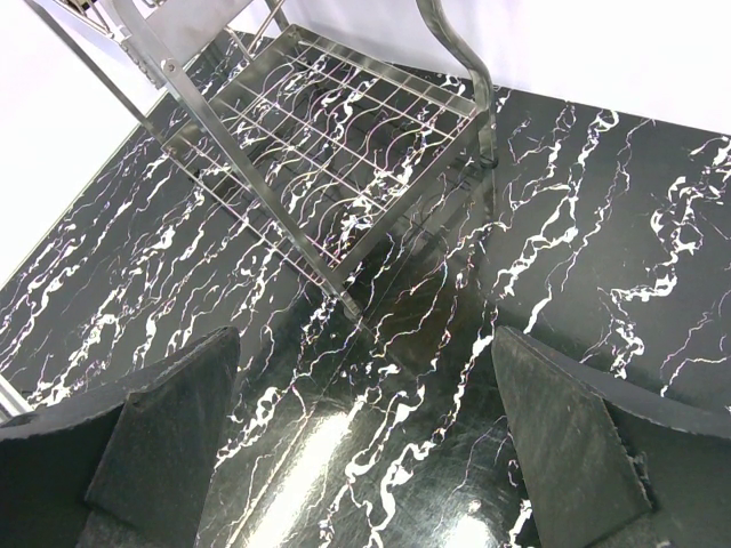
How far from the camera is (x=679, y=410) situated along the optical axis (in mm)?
77

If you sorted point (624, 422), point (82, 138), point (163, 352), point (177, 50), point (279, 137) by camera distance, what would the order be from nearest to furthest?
point (624, 422) → point (177, 50) → point (163, 352) → point (279, 137) → point (82, 138)

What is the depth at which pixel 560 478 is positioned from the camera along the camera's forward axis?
0.098m

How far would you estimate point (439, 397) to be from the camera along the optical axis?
0.466m

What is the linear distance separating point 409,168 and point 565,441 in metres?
0.538

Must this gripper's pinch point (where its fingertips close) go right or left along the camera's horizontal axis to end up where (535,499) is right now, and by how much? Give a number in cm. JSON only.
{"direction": "right", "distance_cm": 4.4}

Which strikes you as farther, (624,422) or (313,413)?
(313,413)

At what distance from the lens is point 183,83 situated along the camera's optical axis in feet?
0.775

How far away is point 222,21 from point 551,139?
442mm

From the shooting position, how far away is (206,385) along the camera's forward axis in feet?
0.391

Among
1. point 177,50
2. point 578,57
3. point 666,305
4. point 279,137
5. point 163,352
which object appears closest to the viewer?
point 177,50

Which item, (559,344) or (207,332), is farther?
(207,332)

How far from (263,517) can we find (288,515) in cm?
2.9

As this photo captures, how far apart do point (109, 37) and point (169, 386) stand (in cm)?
21.8

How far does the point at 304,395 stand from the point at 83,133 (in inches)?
26.53

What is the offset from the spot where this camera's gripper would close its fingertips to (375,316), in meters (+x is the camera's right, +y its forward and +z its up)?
(0.008, 0.375, -0.025)

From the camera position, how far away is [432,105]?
0.636m

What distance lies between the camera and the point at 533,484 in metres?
0.114

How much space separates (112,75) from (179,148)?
262 millimetres

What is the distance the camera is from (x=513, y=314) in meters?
0.482

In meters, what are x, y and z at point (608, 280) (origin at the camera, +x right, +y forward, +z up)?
(0.251, 0.469, -0.001)

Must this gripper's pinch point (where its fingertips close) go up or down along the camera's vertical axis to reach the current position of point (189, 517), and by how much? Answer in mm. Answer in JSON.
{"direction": "down", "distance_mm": 39}

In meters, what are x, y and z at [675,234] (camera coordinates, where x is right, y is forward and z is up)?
(0.324, 0.469, 0.047)

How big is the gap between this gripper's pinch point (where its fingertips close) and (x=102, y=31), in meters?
0.225

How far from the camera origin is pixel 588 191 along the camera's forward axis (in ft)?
1.698

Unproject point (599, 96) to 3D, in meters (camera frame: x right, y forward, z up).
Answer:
(0.283, 0.548, 0.226)

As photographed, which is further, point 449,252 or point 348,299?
point 449,252
